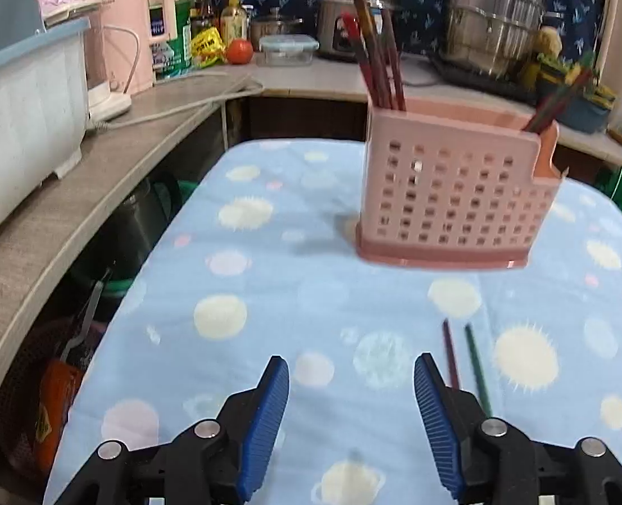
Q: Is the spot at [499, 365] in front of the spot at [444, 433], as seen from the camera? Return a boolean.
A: False
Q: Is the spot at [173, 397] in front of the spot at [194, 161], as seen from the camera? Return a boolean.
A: True
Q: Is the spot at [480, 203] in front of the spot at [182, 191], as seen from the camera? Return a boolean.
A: True
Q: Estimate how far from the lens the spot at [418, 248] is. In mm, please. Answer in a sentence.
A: By my estimate, the spot at [418, 248] is 305 mm from the camera.
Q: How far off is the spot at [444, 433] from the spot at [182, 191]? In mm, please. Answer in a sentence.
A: The vector from the spot at [182, 191] to the spot at [444, 433] has a length of 723 mm.
